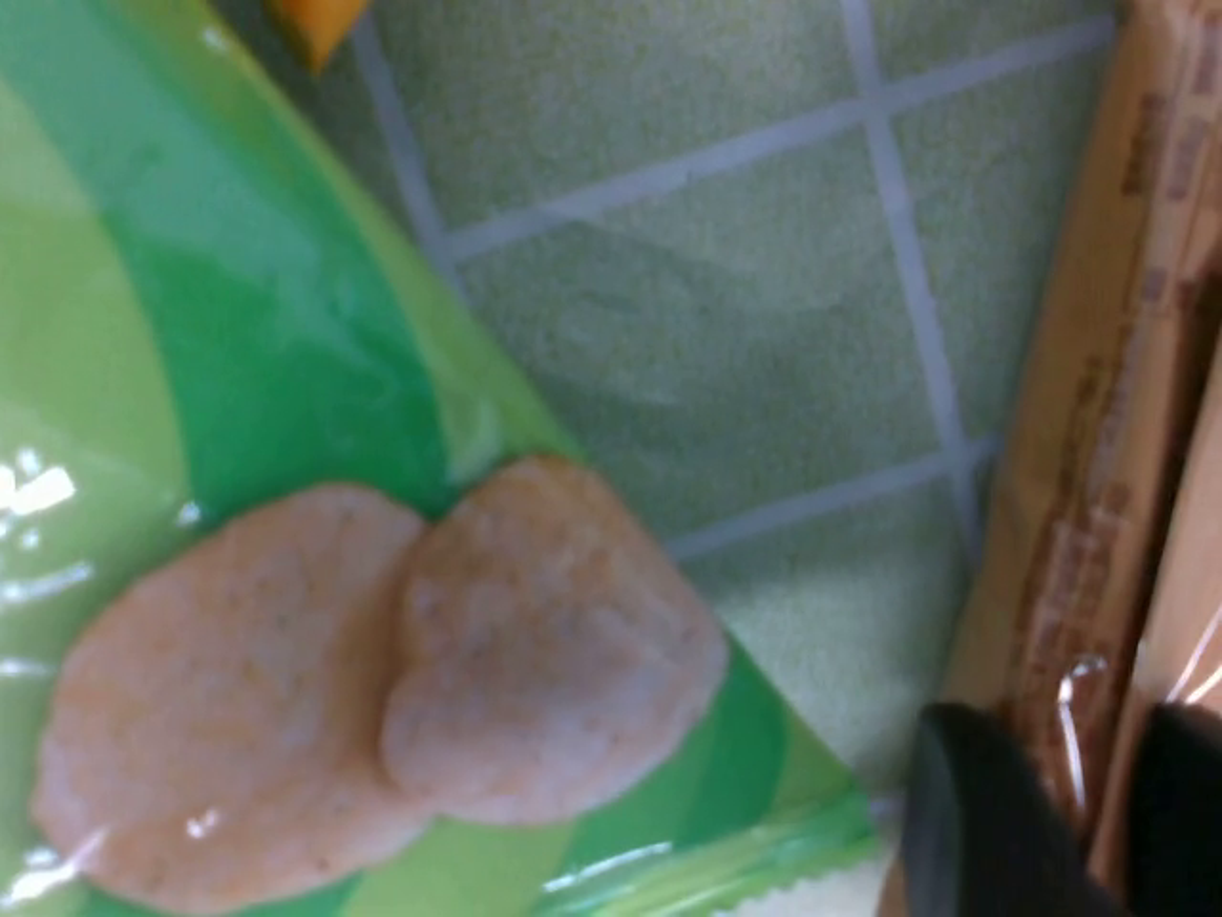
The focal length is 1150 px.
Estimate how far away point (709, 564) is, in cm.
13.4
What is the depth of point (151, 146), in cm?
7.1
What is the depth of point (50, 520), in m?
0.071
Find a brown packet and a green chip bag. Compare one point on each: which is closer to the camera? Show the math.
Brown packet: pixel (1117, 363), depth ~ 11.8 cm
Green chip bag: pixel (226, 335), depth ~ 7.4 cm
Compare the depths: 7.4 < 11.8
Answer: green chip bag
